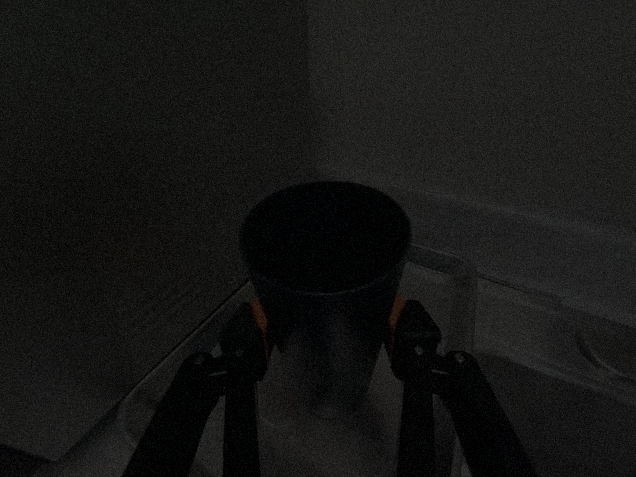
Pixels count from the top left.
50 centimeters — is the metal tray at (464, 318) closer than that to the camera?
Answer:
Yes
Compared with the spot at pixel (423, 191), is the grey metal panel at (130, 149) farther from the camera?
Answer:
No
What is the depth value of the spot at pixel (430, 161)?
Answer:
About 32.0 centimeters
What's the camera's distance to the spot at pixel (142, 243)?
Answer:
About 16.1 centimeters
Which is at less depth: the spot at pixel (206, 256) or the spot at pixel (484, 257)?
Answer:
The spot at pixel (206, 256)
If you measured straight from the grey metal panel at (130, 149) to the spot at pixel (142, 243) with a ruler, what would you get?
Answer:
About 6.1 centimeters
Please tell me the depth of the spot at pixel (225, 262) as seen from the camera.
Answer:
About 23.4 centimeters
